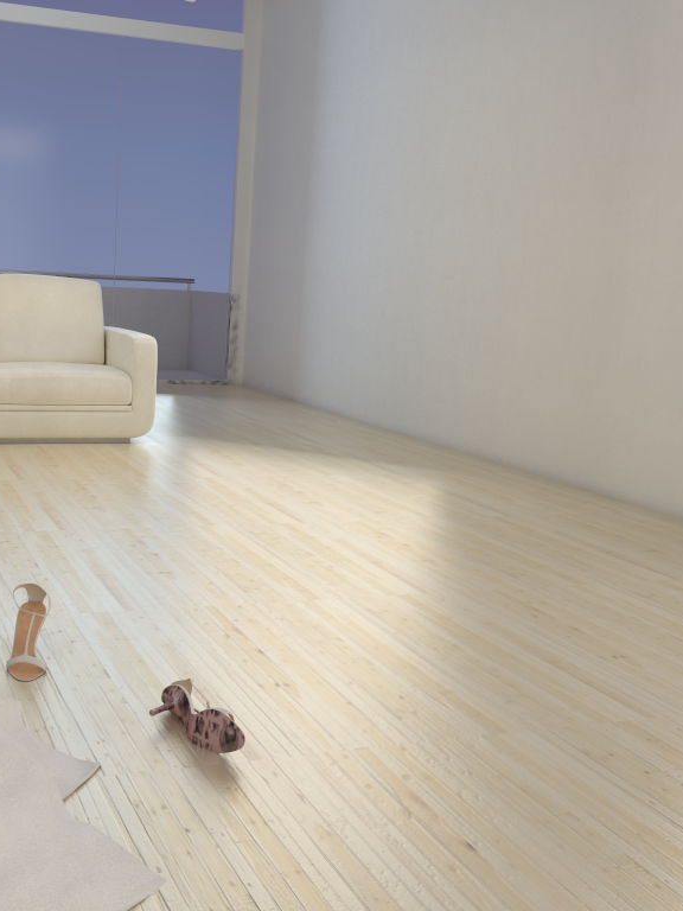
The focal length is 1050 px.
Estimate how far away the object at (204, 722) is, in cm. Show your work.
Opposite edges: (162, 692), (242, 747)
Actual span ≈ 18.7 cm
Apparent span = √((242 - 162)² + (747 - 692)²) = 97 px
Depth = focal length × actual span / apparent span = 1050 × 18.7 / 97 = 202.4 cm
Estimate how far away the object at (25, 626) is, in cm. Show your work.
Opposite edges: (31, 583), (25, 681)
Actual span ≈ 22.1 cm
Apparent span = √((31 - 25)² + (681 - 583)²) = 98 px
Depth = focal length × actual span / apparent span = 1050 × 22.1 / 98 = 236.8 cm
